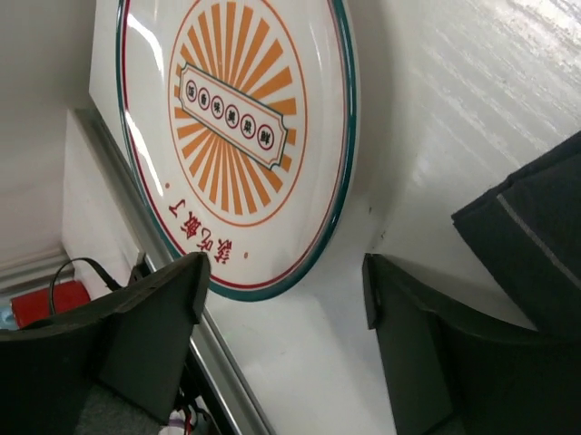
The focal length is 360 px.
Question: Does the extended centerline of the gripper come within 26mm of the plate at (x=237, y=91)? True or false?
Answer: false

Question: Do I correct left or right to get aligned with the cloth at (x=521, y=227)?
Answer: right

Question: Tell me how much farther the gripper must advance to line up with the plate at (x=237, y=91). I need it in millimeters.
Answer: about 88mm

